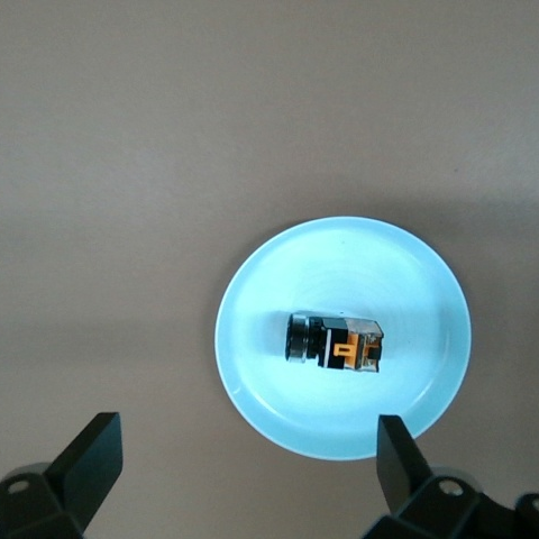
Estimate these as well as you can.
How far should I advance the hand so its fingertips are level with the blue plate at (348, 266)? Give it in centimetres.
~16.1 centimetres
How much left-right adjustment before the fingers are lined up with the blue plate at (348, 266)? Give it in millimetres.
63 millimetres to the right
